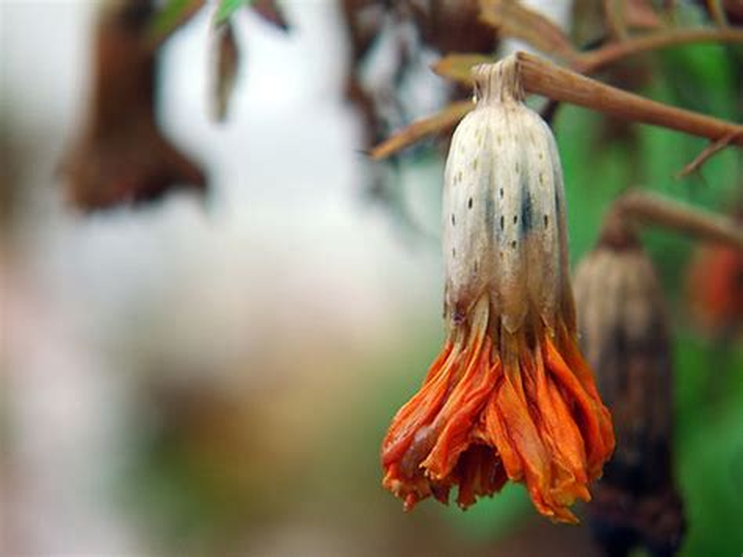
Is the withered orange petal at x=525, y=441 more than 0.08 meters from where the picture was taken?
yes
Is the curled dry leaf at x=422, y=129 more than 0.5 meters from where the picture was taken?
no
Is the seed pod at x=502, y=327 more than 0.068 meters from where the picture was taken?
yes
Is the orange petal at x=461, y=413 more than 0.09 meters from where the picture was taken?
yes
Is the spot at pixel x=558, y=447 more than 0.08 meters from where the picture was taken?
yes
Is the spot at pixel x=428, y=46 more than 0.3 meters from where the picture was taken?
no
